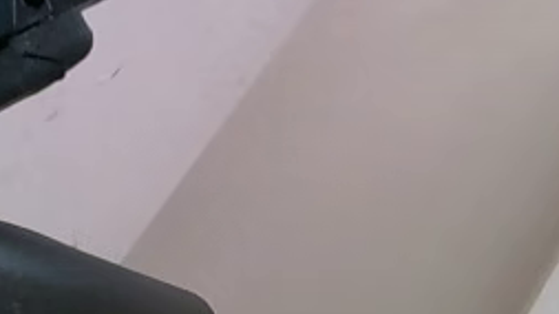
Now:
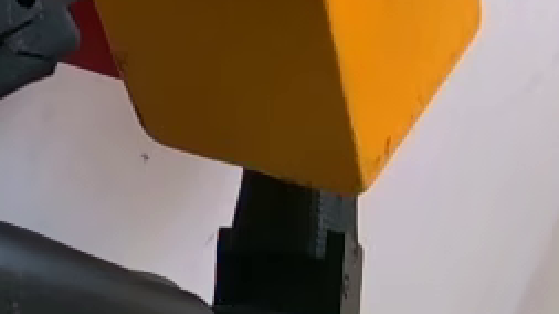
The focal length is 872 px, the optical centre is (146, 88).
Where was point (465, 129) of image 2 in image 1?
out of view
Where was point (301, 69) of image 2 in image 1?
out of view
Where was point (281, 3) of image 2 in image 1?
out of view
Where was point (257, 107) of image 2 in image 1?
out of view
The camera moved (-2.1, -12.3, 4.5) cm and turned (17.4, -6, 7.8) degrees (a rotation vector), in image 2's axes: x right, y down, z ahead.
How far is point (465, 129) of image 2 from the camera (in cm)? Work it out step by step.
Match in image 1: out of view, so can't triangulate
Depth by eye ≈ 41.0 cm
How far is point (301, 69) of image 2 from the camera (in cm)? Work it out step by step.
Match in image 1: out of view, so can't triangulate
Depth by eye ≈ 11.1 cm
